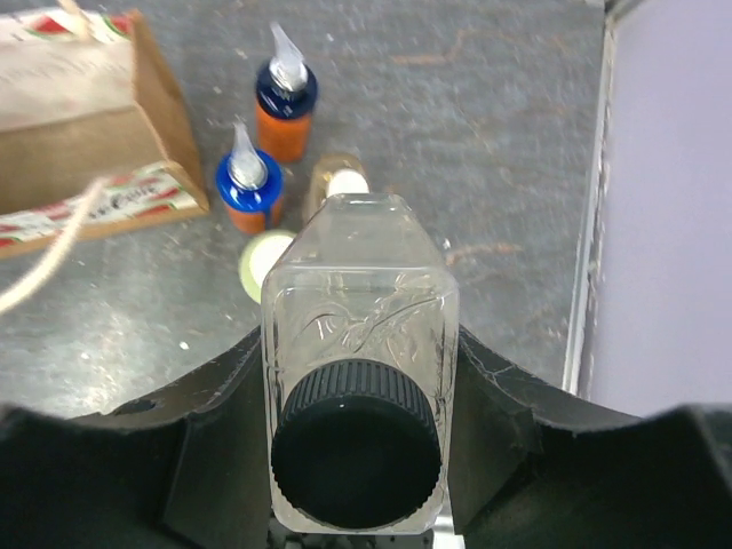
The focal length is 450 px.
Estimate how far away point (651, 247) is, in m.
0.536
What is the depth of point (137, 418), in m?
0.067
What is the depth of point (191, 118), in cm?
49.8
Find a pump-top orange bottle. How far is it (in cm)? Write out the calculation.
Pixel: (286, 80)
Edge pixels: (256, 93), (317, 93)
Span in pixels = 317 − 256 = 61 px
Physical span ≈ 5.2 cm
Distance = focal length × physical span ÷ span in pixels = 450 × 5.2 ÷ 61 = 38.4 cm
